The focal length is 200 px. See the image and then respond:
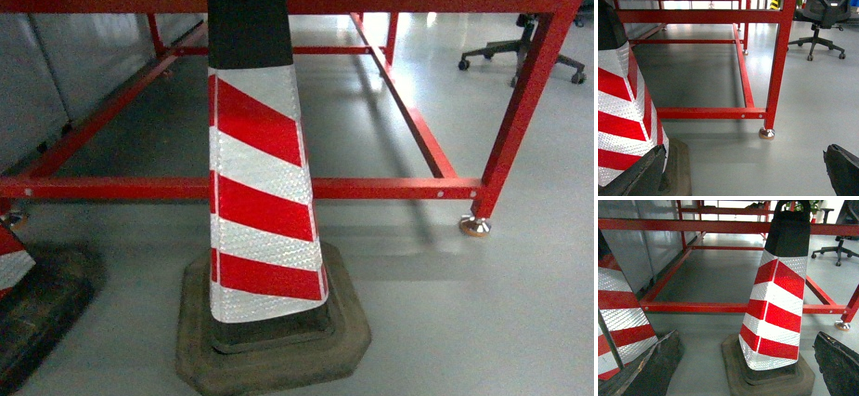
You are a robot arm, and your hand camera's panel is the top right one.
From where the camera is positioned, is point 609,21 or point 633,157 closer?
point 609,21

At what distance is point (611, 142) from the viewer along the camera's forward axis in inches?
21.42

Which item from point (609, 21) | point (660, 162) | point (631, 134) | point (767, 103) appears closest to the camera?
point (660, 162)

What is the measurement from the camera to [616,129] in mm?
534

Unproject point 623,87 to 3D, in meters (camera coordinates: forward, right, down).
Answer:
(0.500, -0.269, -0.027)

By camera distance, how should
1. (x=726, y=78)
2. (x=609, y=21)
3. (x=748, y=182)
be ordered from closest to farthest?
1. (x=609, y=21)
2. (x=748, y=182)
3. (x=726, y=78)

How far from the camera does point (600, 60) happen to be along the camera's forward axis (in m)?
0.47

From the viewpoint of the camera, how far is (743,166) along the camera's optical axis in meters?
0.80

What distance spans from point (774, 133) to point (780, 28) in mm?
488

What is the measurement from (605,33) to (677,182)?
52.0 cm

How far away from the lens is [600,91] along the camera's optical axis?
49.1 cm

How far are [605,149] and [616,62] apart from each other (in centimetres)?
25.5

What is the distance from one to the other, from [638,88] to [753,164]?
53.5 cm

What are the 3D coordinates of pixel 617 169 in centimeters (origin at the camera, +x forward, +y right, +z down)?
(57.7, -33.4, 21.6)

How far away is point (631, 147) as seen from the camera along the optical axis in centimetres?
56.2

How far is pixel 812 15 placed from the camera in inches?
74.11

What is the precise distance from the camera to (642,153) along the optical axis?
0.58 metres

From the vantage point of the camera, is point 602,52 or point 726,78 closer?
point 602,52

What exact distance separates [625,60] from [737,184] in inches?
21.94

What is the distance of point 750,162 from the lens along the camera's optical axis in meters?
0.82

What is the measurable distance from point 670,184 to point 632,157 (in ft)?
0.59

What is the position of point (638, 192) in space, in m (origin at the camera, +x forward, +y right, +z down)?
(0.071, -0.033, 0.035)

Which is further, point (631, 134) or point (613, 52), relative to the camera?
point (631, 134)
